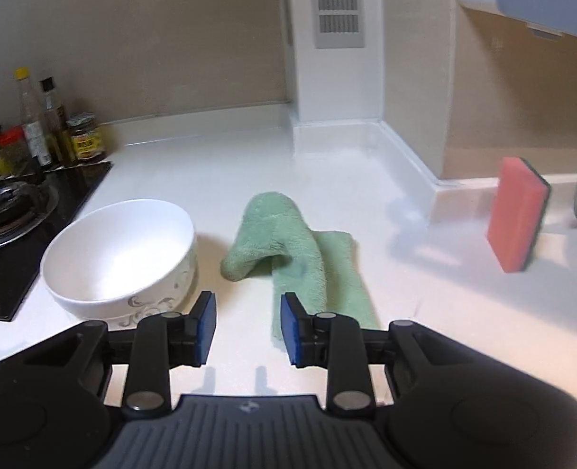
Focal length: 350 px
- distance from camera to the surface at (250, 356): 292 mm
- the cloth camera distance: 307 mm
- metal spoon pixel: Not in frame
